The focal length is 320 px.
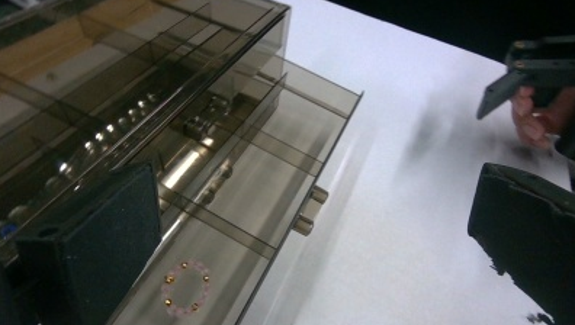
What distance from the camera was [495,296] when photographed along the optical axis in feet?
0.749

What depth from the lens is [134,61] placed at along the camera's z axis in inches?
8.68

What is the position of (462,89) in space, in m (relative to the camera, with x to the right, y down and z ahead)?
(0.213, -0.089, 0.382)

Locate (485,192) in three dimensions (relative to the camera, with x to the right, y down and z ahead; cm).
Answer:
(5.1, 0.8, 8.1)

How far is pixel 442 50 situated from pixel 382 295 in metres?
0.361

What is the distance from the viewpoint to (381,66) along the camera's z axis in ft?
1.274

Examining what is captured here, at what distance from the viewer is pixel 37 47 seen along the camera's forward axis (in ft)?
0.650

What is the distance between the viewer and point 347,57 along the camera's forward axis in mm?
390

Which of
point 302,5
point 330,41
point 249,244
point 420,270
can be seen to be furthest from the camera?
point 302,5

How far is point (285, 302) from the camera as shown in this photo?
0.669ft

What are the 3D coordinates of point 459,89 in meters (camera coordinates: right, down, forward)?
(0.209, -0.089, 0.381)

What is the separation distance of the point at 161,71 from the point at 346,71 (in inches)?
8.80

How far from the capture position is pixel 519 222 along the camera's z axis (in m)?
0.071

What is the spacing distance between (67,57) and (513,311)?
36.1cm

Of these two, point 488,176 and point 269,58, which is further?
point 269,58

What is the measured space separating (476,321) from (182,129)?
23.0 cm

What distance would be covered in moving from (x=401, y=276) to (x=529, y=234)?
173mm

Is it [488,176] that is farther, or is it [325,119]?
[325,119]

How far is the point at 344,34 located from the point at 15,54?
0.356 metres

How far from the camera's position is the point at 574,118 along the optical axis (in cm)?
28.2

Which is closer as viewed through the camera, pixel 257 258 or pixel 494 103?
pixel 257 258

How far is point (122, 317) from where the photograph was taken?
0.607 ft

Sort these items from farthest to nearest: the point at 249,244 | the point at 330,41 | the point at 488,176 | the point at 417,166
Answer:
the point at 330,41 > the point at 417,166 > the point at 249,244 > the point at 488,176
